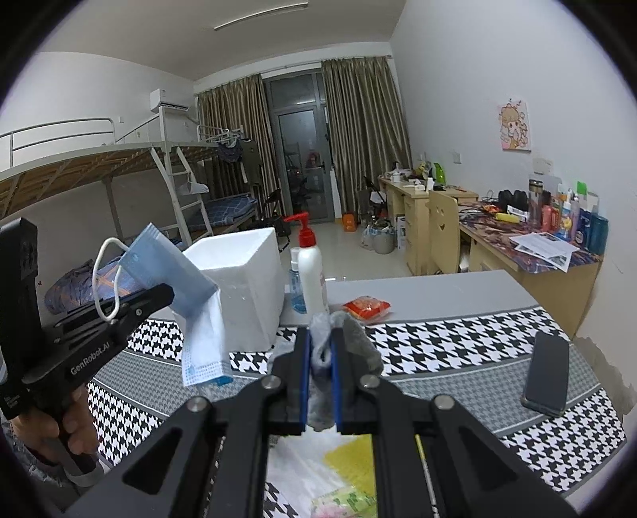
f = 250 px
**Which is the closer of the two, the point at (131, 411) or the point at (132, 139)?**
The point at (131, 411)

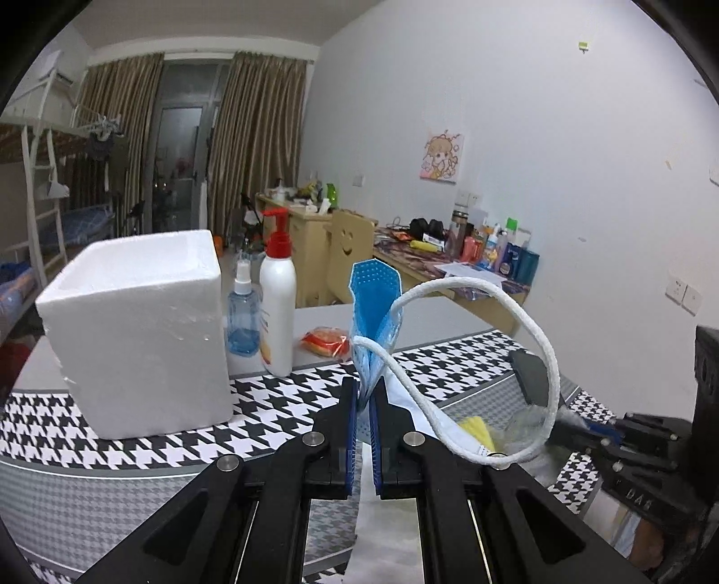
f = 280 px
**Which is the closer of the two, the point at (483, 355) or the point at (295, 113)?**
The point at (483, 355)

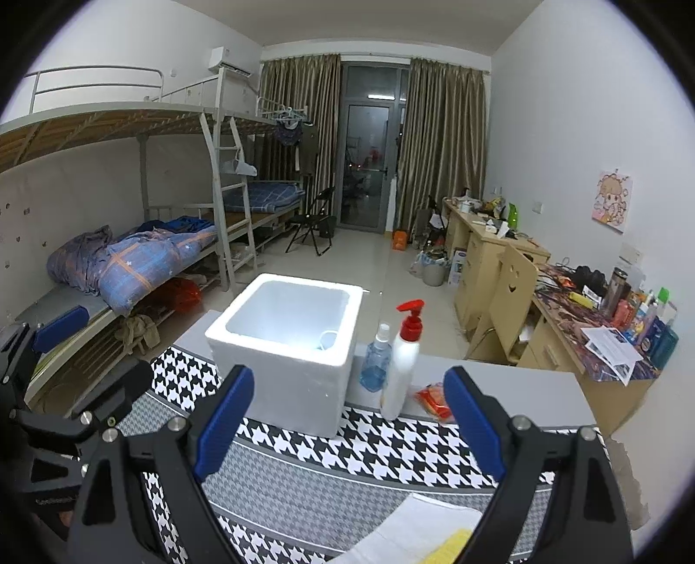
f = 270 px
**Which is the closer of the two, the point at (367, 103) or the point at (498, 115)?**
The point at (498, 115)

